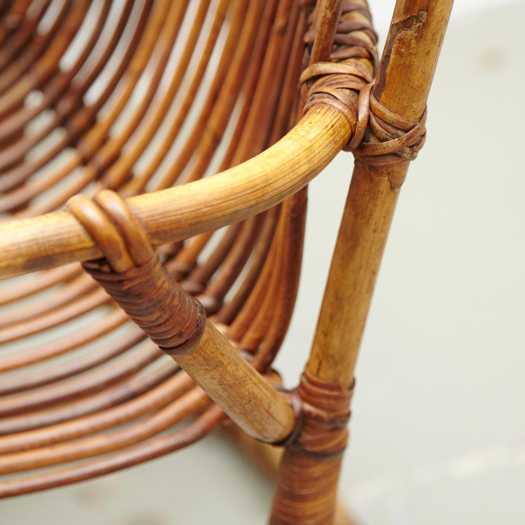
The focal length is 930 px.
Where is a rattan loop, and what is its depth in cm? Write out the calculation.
Position in the image: (138, 275)
Endpoints: (83, 197), (190, 349)
Size in pixels = sqrt((190 - 83)**2 + (349 - 197)**2) = 186 px
Actual size ~ 9.5 cm
Depth = focal length * actual size / size in pixels = 930 * 9.5 / 186 = 47.5 cm
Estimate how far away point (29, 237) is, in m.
0.439
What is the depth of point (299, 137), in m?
0.519
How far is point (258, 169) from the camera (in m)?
0.495
